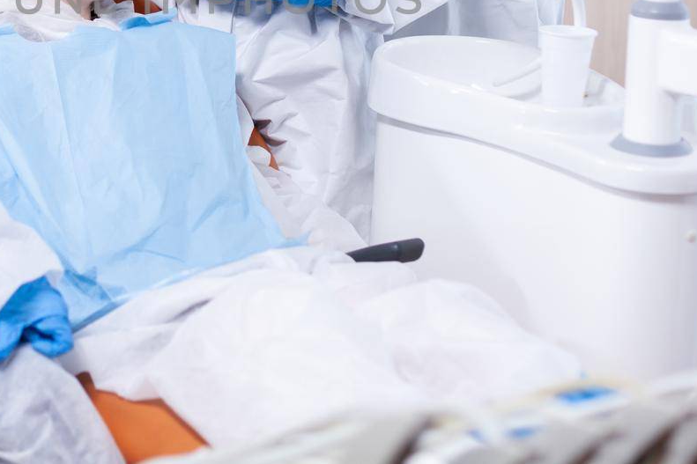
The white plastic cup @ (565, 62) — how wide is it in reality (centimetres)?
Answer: 5.7 centimetres
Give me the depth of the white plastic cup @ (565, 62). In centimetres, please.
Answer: 230.3 centimetres
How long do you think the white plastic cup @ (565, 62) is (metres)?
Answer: 0.101 metres
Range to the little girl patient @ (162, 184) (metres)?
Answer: 2.483 metres
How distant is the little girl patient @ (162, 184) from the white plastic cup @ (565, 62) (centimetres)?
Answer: 54.2 centimetres
